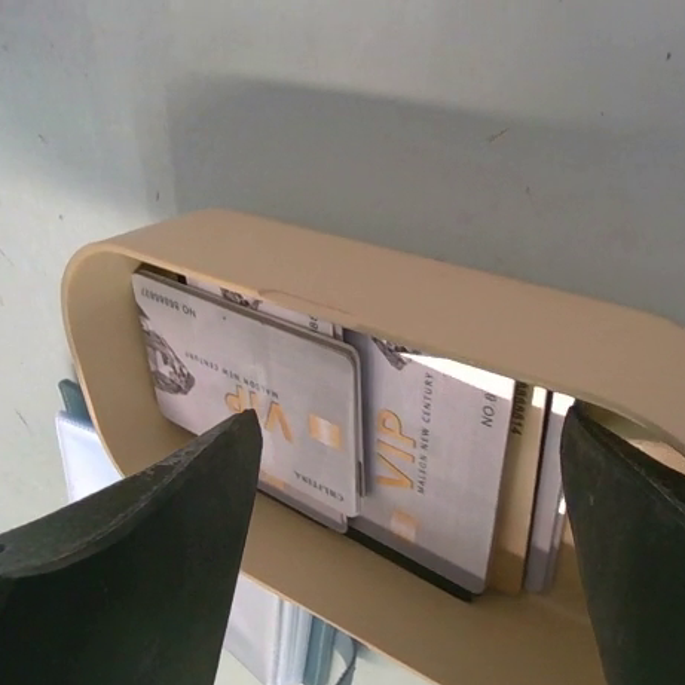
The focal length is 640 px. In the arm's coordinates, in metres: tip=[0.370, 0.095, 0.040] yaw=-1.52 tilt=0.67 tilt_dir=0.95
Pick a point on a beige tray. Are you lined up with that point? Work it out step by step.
Beige tray: pixel (504, 650)
Going straight down, the gripper lands at: (432, 404)
Error right in the image ≈ 0.028 m
Error up in the image ≈ -0.067 m
Image right, in the arm's axes = (cos(yaw), sin(yaw)) = (cos(-1.52), sin(-1.52)) = (0.051, -0.999)
Image up, in the arm's axes = (-sin(yaw), cos(yaw)) = (0.999, 0.051)
Move = error right × image right + error up × image up = 0.028 × (0.051, -0.999) + (-0.067) × (0.999, 0.051) = (-0.066, -0.031) m
Goal = tip + move = (0.370, 0.095) + (-0.066, -0.031) = (0.304, 0.064) m
Length of the move = √((-0.066)² + (-0.031)²) = 0.073 m
Lined up (within 0.02 m)? 0.073 ≥ 0.02, so no
